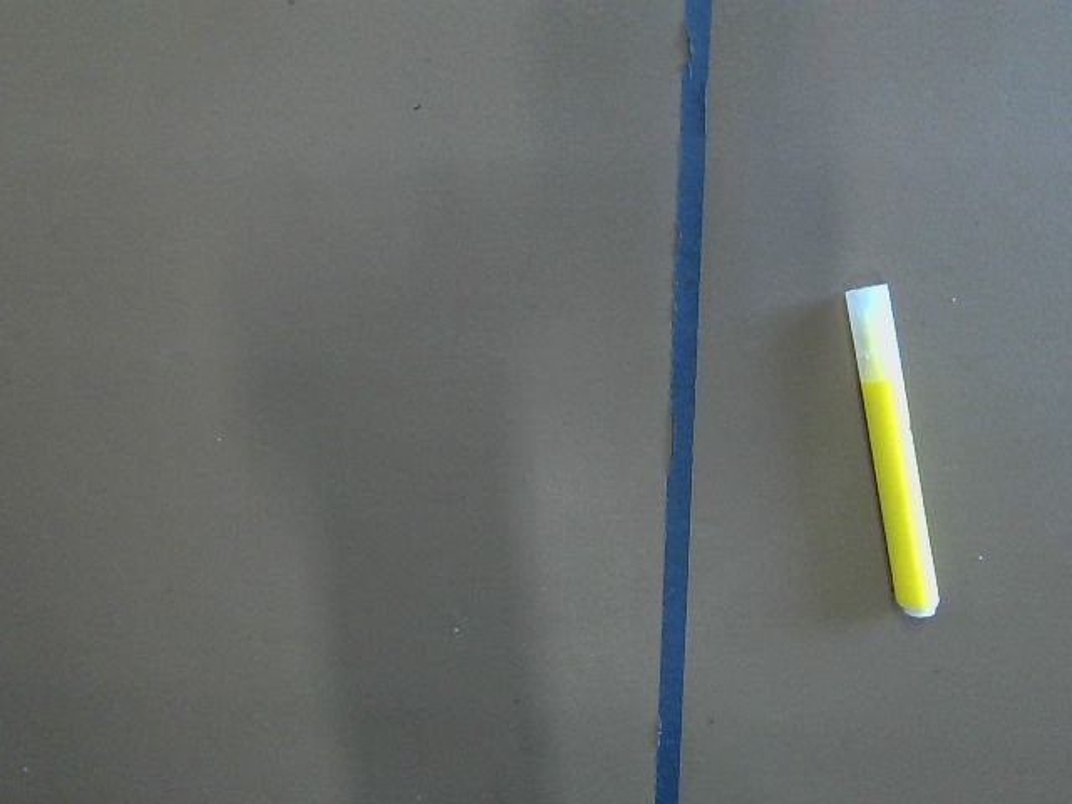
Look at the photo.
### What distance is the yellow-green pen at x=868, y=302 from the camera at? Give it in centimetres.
30.0

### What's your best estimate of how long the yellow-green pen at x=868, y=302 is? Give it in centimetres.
13.3

